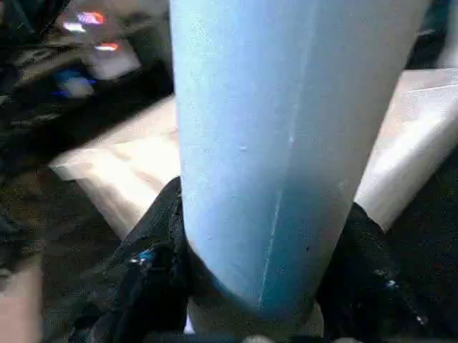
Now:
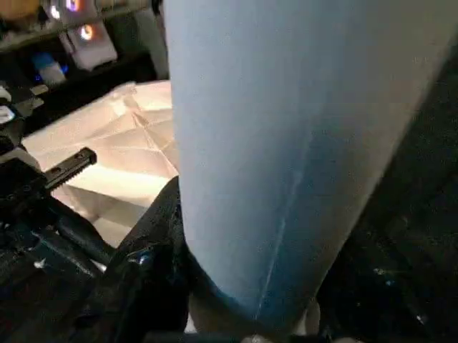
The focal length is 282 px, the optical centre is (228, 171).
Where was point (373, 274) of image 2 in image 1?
on the gripper
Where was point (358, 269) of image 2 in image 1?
on the gripper
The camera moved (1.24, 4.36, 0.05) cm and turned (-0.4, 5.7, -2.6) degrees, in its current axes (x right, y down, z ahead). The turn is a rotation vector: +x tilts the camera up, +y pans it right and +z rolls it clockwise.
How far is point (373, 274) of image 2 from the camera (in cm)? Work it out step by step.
In image 1: it moves with the camera, so can't triangulate
Estimated depth: about 6.4 cm
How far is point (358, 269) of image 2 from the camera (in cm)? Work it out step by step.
In image 1: it moves with the camera, so can't triangulate
Estimated depth: about 6.7 cm
